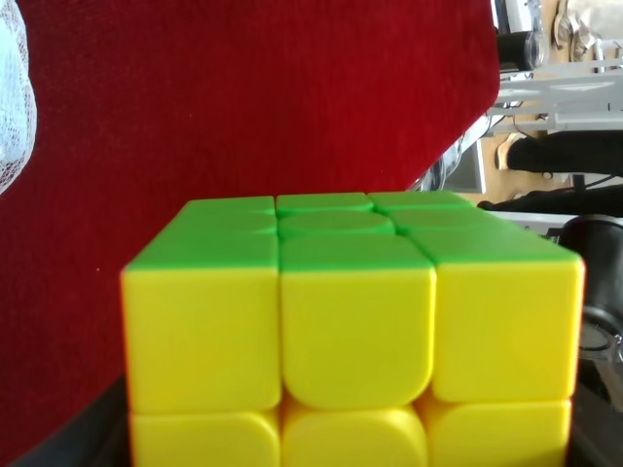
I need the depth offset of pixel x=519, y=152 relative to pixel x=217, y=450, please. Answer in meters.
~2.457m

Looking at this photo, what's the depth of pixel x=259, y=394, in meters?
~0.070m

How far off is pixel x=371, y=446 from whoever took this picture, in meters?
~0.072m

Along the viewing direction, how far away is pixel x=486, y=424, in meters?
~0.073m

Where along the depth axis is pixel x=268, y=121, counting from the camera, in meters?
~0.434m

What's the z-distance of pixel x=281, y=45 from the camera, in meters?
~0.441m

